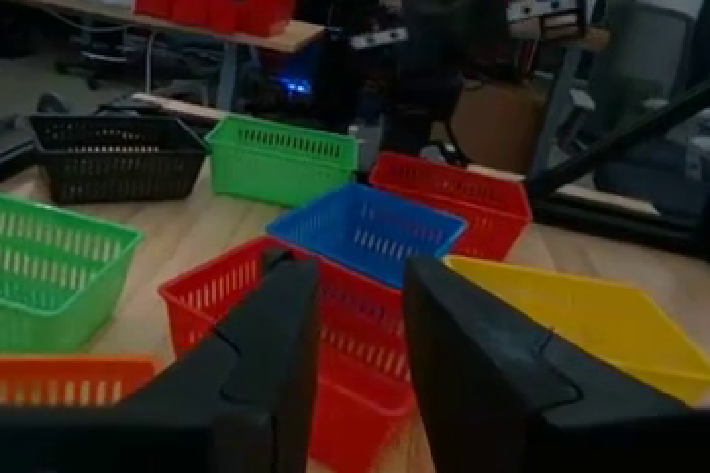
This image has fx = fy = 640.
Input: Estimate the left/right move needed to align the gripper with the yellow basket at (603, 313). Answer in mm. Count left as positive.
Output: -208
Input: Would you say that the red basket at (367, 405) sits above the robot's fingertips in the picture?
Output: nope
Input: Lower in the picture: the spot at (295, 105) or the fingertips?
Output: the fingertips
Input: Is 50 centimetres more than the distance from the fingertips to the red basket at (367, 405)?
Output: yep
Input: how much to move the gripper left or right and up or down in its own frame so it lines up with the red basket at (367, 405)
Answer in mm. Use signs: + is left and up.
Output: -17, -154
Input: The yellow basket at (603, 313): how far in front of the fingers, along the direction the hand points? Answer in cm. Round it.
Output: 32
